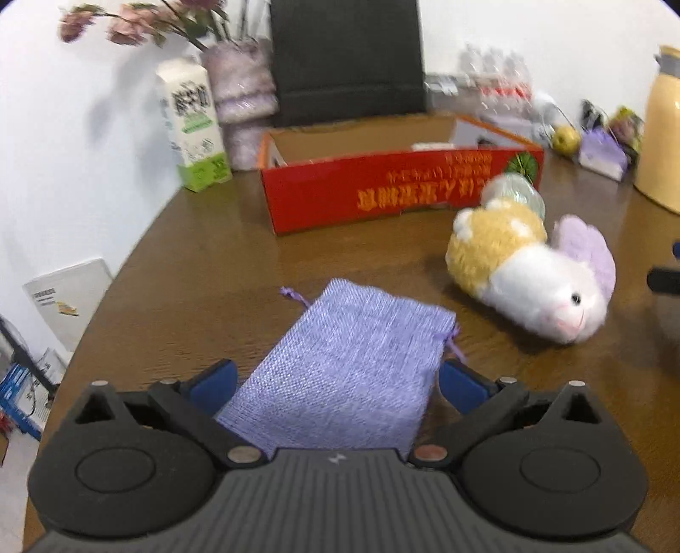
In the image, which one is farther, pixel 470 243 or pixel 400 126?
pixel 400 126

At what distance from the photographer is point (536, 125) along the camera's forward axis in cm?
57.6

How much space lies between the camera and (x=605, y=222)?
11.36 inches

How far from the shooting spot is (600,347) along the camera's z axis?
0.159 metres

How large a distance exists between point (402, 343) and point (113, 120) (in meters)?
0.729

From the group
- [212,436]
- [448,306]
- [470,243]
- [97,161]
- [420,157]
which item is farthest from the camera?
[97,161]

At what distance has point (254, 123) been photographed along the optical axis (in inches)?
18.77

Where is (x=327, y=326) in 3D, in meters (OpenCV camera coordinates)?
(-0.007, 0.027, 0.197)

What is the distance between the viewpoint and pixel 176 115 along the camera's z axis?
0.390 meters

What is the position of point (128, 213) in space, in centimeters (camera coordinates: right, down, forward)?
(-50.6, -16.8, 63.1)

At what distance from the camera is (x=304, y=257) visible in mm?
278

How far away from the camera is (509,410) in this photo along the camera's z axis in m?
0.076

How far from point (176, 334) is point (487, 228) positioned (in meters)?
0.229

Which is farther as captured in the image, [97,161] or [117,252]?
[117,252]

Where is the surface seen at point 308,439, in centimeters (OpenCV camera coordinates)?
(-1.5, 7.5, 13.9)

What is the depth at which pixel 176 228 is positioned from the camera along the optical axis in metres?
0.370

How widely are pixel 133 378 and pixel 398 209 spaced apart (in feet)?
0.930

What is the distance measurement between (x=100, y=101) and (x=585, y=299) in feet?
2.755

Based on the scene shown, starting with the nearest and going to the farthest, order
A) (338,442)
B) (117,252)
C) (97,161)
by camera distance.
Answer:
(338,442)
(97,161)
(117,252)

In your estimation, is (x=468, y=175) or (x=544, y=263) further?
(x=468, y=175)

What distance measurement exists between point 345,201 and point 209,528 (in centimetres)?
29.0

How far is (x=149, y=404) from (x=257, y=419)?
7.8 centimetres

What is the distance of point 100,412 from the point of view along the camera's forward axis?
0.071 meters
